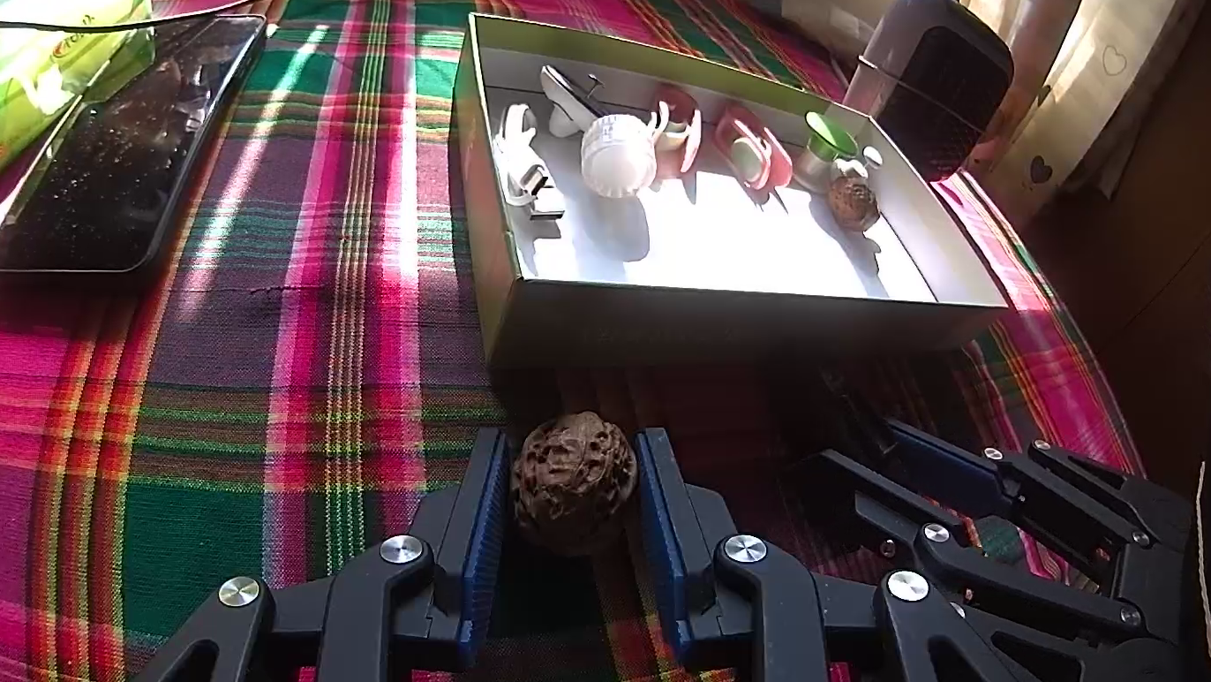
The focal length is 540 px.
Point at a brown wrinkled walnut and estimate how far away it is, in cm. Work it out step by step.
Location: (577, 470)
Edges: (548, 550), (596, 413)
Size in the image = √((596 − 548)² + (550 − 413)²) = 145 px
Physical size ≈ 3.1 cm
Distance = focal length × physical size / size in the image = 540 × 3.1 / 145 = 11.5 cm
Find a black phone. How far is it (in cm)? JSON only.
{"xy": [136, 127], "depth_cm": 14.3}
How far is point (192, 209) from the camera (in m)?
0.14
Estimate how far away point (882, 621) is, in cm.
6.0
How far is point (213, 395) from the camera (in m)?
0.12
